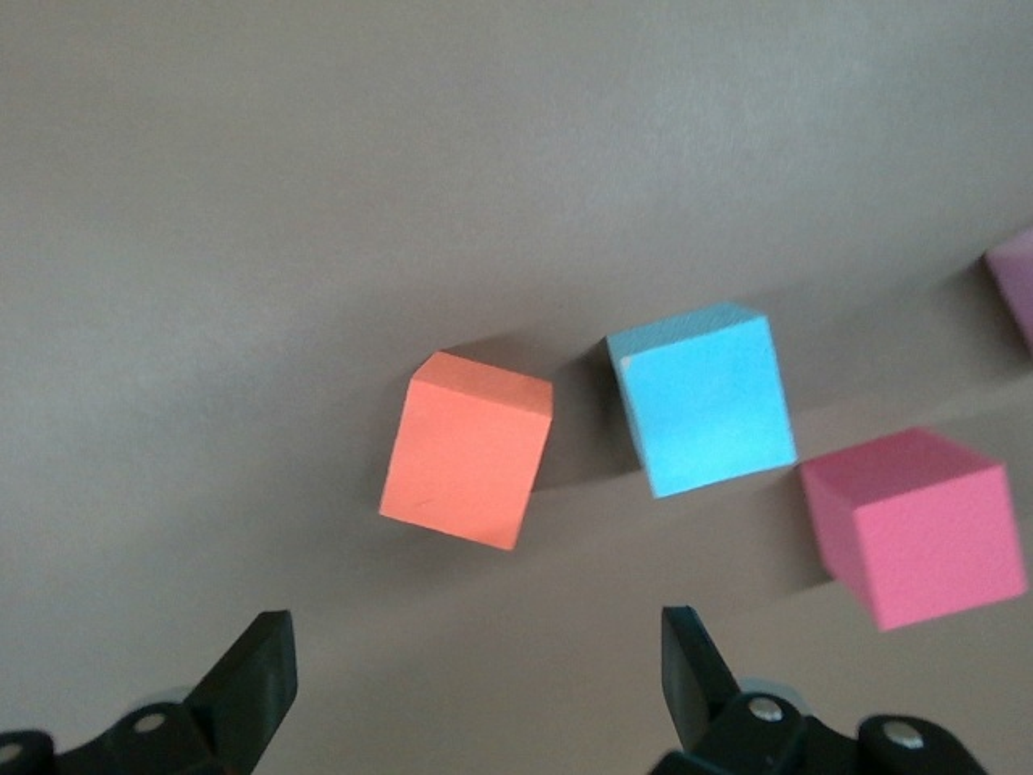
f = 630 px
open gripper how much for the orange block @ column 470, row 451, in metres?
0.059 metres, roughly.

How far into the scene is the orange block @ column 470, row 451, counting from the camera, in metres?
0.254 metres.

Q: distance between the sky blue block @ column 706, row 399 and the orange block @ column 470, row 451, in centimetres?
Estimated: 9.6 centimetres.

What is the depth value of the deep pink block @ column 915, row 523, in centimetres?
Estimated at 25.2 centimetres.

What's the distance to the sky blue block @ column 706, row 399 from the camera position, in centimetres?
Close to 24.6 centimetres.

